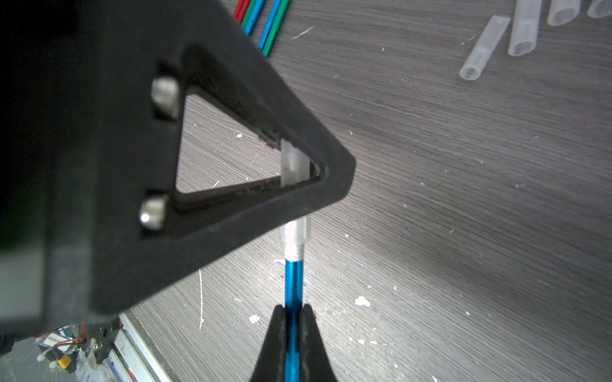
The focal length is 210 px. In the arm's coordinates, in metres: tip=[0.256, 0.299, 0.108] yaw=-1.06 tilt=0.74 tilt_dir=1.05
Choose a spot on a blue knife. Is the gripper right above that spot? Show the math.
Blue knife: at (294, 281)
Spot straight below the gripper: (344, 274)
Error right in the picture ≈ 0.008 m (as if seen from straight overhead; perspective puts the point's pixel left of the landing spot)
Error up in the picture ≈ 0.018 m (as if seen from straight overhead; perspective puts the point's pixel below the landing spot)
Picture right, in the arm's axes = (cos(yaw), sin(yaw)) = (cos(-1.06), sin(-1.06)) = (0.489, -0.872)
Picture up, in the arm's axes = (-sin(yaw), cos(yaw)) = (0.872, 0.489)
Move = error right * picture right + error up * picture up = 0.008 * (0.489, -0.872) + 0.018 * (0.872, 0.489) = (0.020, 0.002) m
Goal = tip + move = (0.256, 0.299) + (0.020, 0.002) = (0.276, 0.301) m
Length of the move = sqrt(0.020^2 + 0.002^2) = 0.02010 m
Lined up (within 0.02 m)? 0.02010 >= 0.02, so no
